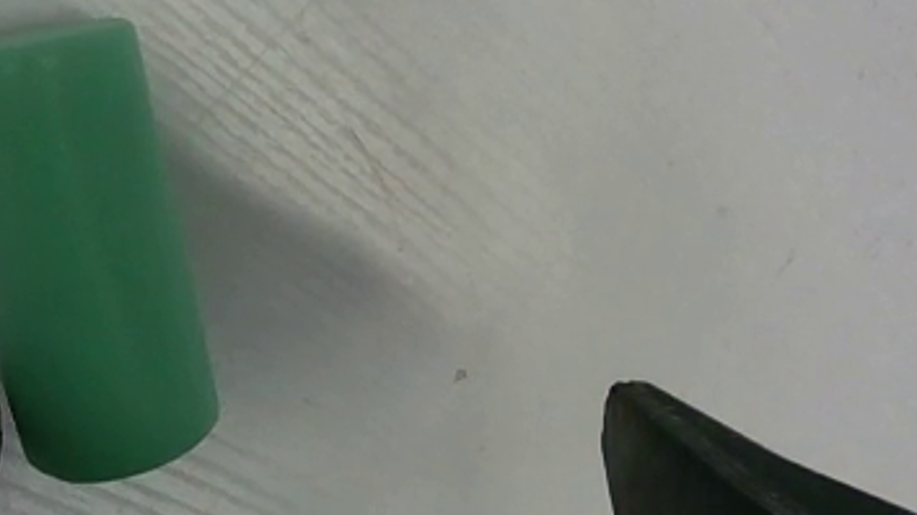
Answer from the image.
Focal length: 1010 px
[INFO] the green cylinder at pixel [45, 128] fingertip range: 58 millimetres
